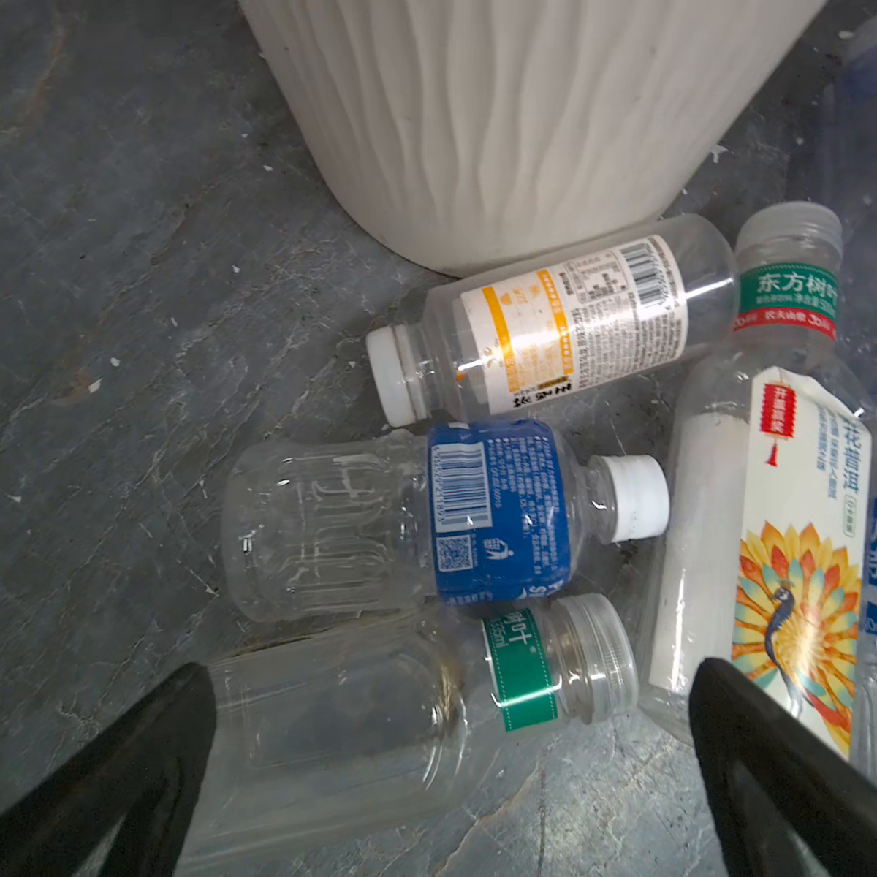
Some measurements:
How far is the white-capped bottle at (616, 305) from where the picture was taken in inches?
7.4 in.
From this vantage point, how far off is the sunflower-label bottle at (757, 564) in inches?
6.2 in.
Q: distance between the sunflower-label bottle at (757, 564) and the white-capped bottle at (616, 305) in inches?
3.8 in.
